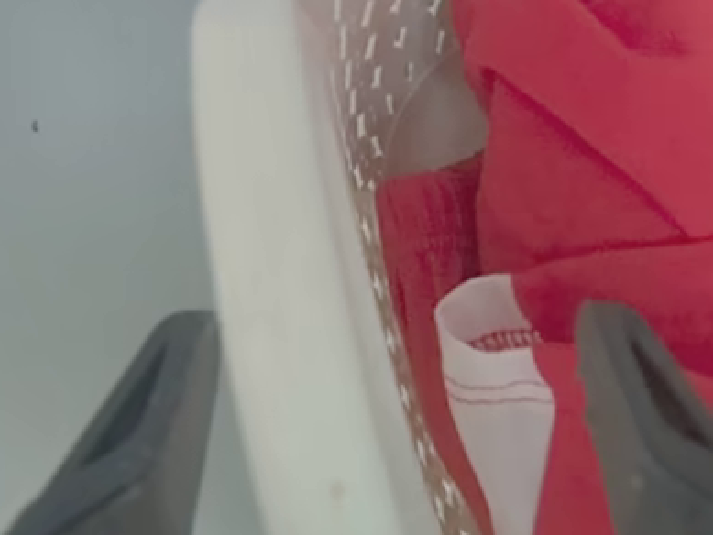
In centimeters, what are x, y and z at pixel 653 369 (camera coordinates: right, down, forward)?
(3.0, 1.0, 8.9)

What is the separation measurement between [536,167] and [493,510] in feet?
0.202

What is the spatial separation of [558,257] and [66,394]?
13.3 cm

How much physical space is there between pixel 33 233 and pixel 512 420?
0.141m

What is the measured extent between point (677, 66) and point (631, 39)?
0.45 inches

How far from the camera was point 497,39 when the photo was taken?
6.44 inches

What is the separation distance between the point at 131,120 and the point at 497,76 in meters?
0.106

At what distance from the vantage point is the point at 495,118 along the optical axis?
16.9 cm

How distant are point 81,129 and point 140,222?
2.9cm

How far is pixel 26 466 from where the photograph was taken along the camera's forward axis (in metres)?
0.230

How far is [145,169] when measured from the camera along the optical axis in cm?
23.0

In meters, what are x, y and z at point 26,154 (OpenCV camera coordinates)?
(-0.085, -0.030, 0.234)

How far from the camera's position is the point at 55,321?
232mm

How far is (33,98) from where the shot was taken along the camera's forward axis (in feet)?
0.763

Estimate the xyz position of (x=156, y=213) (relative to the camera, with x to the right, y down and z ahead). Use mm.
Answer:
(-51, -14, 229)

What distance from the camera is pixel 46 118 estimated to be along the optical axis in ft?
0.763

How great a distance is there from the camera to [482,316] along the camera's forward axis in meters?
0.158

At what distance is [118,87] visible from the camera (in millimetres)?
230
